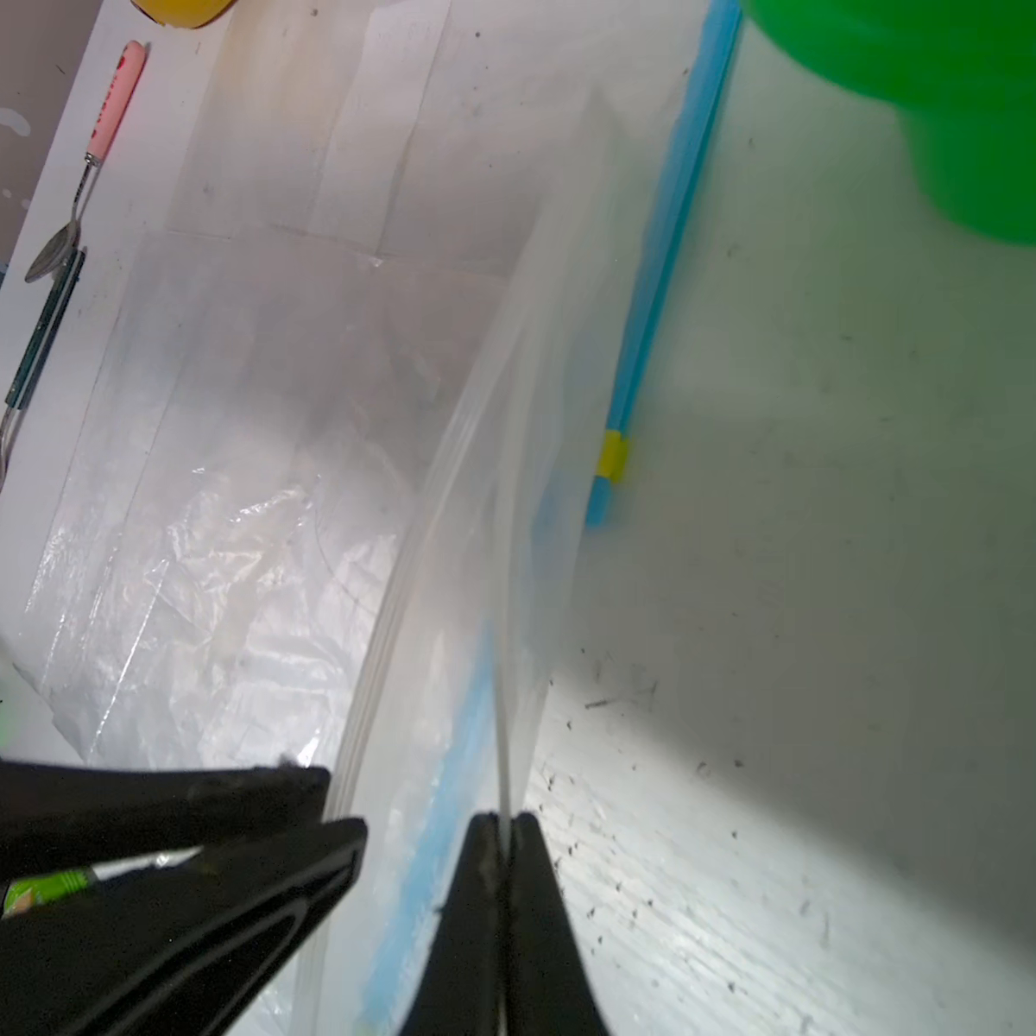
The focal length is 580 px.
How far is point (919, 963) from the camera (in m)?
0.128
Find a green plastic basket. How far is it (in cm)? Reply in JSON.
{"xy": [1034, 167], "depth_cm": 10.6}
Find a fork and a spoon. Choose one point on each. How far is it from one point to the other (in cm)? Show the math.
Fork: at (55, 304), depth ≈ 41.2 cm
Spoon: at (61, 246), depth ≈ 42.6 cm
Gap across the image ≈ 4.5 cm
Depth gap = 42.6 - 41.2 = 1.4 cm
Distance = sqrt(gap across the image^2 + depth gap^2) = sqrt(4.5^2 + 1.4^2) = 4.7 cm
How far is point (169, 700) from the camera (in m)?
0.279
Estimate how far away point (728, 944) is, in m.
0.147
